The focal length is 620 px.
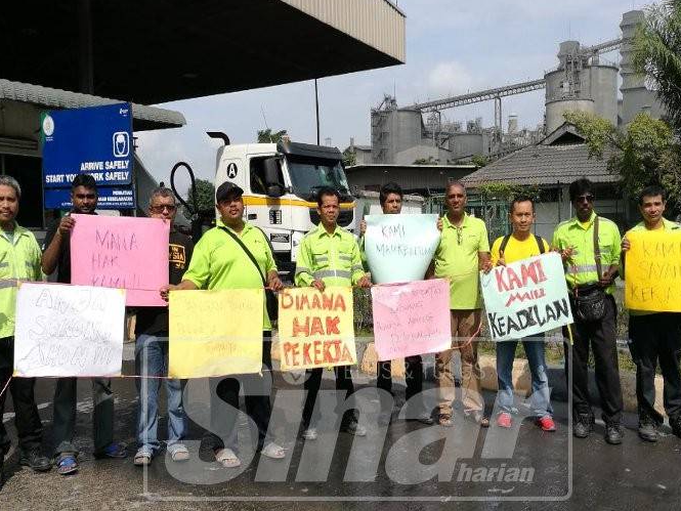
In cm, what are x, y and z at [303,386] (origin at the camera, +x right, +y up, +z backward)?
(-38, -136, -646)

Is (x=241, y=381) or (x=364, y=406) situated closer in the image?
(x=241, y=381)

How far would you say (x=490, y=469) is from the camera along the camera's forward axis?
427 centimetres

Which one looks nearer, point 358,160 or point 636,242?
point 636,242

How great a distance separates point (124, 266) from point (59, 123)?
5404mm

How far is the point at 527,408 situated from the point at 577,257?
157 cm

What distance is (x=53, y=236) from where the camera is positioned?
4387 mm

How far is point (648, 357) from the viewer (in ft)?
15.5

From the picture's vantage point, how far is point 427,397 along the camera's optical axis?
18.7ft

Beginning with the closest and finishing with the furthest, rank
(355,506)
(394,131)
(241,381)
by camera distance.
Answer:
(355,506), (241,381), (394,131)

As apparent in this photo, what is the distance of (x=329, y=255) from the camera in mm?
4782

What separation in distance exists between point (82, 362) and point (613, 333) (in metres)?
3.87

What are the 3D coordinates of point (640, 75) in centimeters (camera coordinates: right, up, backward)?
(878, 527, -1786)

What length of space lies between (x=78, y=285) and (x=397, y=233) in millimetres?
2438

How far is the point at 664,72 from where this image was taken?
1721cm

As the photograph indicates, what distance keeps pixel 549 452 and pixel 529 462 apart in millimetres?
257

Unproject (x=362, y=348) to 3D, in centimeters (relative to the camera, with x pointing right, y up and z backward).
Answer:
(25, -107, -715)

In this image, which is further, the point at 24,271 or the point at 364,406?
the point at 364,406

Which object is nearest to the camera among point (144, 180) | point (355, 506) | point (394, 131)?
point (355, 506)

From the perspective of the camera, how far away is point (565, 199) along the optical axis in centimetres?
2335

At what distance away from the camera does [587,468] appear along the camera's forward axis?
4.25 metres

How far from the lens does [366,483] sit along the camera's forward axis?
4.11 metres

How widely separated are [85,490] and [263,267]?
72.3 inches
